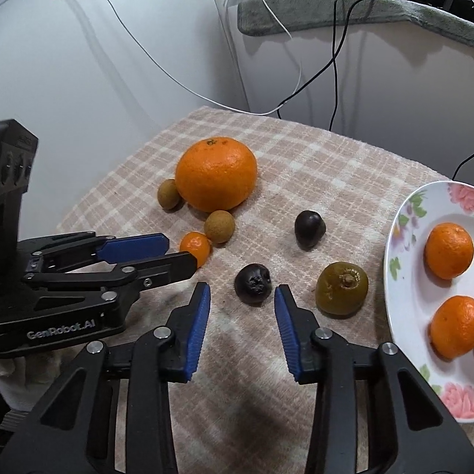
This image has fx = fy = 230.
the spot where the large orange at (216, 172) is: what camera-relative move (left/right, up/down, forward/back) gets the green fruit at (343, 285) there? A rough figure will do.
left: 0.07 metres, then up: 0.08 metres, then forward: 0.06 metres
The dark wrinkled fruit at (253, 280) narrower than 0.05 metres? Yes or no?
yes
Toward which side of the frame must the green fruit at (343, 285) be moved to get to the dark wrinkled fruit at (253, 280)? Say left or right.
left
On screen, must the large orange at (216, 172) move down or up to reach the dark wrinkled fruit at (253, 280)?
down
